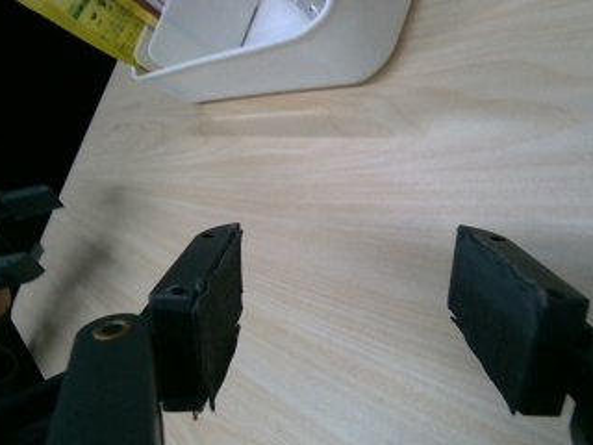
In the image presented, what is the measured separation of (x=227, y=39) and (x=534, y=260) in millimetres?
285

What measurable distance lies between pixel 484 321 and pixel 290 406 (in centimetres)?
11.7

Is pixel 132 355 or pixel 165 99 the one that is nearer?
pixel 132 355

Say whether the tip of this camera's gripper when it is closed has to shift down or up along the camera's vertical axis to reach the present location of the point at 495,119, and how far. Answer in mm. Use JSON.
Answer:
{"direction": "up", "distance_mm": 46}

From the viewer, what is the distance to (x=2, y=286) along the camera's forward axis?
0.965ft

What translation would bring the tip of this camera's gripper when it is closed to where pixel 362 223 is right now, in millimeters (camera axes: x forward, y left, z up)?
(68, -18, 6)

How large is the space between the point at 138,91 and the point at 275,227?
336 mm

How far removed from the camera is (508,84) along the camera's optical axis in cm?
15.1

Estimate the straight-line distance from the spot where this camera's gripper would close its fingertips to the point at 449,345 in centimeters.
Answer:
5.9

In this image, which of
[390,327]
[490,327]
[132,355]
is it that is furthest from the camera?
[390,327]

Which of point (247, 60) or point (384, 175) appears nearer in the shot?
point (384, 175)

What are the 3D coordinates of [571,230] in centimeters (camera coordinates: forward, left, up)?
(12.1, -8.5, -0.3)

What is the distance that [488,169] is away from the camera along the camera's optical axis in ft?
0.480

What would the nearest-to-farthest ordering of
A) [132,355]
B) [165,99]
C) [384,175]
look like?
[132,355] < [384,175] < [165,99]

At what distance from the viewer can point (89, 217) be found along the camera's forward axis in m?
0.441

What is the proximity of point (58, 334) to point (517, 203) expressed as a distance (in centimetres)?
41.5

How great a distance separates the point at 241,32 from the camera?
0.309 m

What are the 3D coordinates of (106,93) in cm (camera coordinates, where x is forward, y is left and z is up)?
(56.6, 26.4, 18.0)

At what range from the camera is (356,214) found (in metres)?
0.184

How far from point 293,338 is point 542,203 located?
116 millimetres

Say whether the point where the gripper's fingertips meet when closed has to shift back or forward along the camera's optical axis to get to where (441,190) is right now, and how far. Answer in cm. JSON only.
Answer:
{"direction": "forward", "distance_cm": 4.5}

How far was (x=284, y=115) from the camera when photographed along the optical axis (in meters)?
0.249

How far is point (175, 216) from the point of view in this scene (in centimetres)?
30.6

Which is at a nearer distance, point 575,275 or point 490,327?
point 490,327

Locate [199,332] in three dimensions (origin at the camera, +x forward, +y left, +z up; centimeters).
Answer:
(7.0, 1.7, -1.9)

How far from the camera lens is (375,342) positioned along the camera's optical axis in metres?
0.156

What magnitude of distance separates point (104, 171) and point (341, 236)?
0.368m
